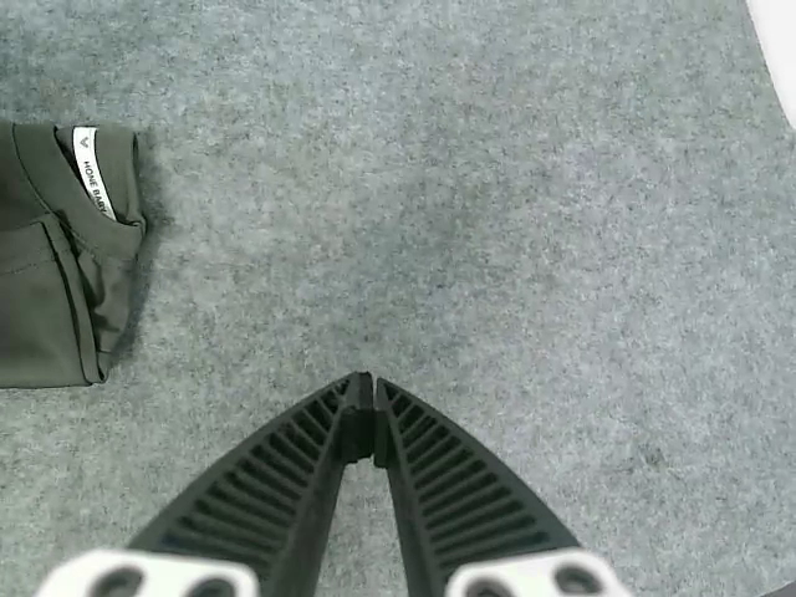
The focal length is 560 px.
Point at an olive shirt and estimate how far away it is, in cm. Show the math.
Location: (56, 261)
Endpoints: (73, 127), (73, 386)
Apparent span = 386 - 127 = 259 px
Actual span ≈ 13.2 cm
Distance = focal length × actual span / apparent span = 560 × 13.2 / 259 = 28.5 cm
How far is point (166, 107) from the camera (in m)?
0.316
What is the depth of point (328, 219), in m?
0.328
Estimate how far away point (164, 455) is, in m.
0.285
